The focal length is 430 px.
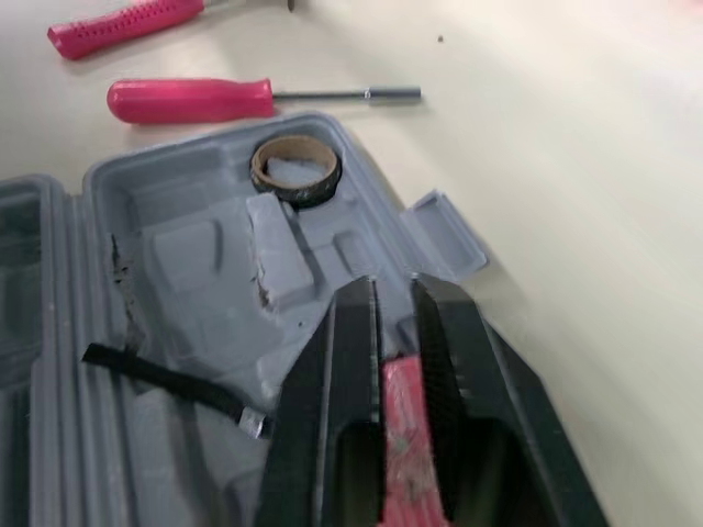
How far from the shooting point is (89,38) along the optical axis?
267 millimetres

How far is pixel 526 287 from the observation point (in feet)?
0.57

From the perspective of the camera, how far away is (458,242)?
17.1cm

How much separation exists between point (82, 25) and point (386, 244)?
0.25 meters

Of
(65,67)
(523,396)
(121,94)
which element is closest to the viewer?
(523,396)

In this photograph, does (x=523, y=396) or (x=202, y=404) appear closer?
(x=523, y=396)

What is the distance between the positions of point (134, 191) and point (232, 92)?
78mm

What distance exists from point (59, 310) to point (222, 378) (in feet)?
0.21

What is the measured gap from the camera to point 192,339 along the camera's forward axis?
153 mm

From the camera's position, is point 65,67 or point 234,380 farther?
point 65,67

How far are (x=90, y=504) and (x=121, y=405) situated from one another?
0.03 metres

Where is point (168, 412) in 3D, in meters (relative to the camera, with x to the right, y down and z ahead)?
(-0.058, 0.046, 0.134)

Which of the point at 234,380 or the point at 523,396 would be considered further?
the point at 234,380

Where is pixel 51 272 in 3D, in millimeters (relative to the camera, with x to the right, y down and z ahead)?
(-109, 2, 155)

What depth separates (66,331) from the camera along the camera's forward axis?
0.15 meters

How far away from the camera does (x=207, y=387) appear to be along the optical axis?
141 mm

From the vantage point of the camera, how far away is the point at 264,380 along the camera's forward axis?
5.63 inches

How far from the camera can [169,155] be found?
197 mm

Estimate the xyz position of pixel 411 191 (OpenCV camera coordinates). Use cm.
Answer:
(2.8, -3.5, 20.1)

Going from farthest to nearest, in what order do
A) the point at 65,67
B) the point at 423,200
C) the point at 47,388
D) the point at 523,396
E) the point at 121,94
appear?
the point at 65,67
the point at 121,94
the point at 423,200
the point at 47,388
the point at 523,396

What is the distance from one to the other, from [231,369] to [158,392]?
2.4cm

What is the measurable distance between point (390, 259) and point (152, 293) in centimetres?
9.3

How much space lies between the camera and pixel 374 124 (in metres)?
0.23
